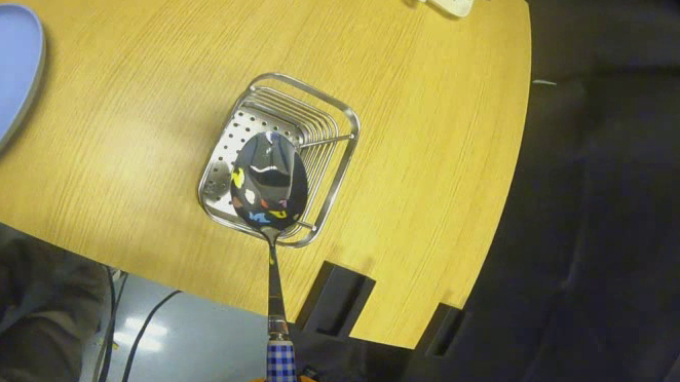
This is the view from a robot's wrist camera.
Prompt: Can you measure the surface at (58,243) to the surface at (194,289)?
a) 64 mm
b) 29 mm
c) 137 mm
Response: c) 137 mm

Prompt: Please report the distance between the lens and the surface at (199,40).
a) 257 mm
b) 122 mm
Response: a) 257 mm

Prompt: How far off is the surface at (302,0) from the surface at (199,40)?
a) 282 mm
b) 82 mm
c) 187 mm
d) 124 mm
Response: d) 124 mm

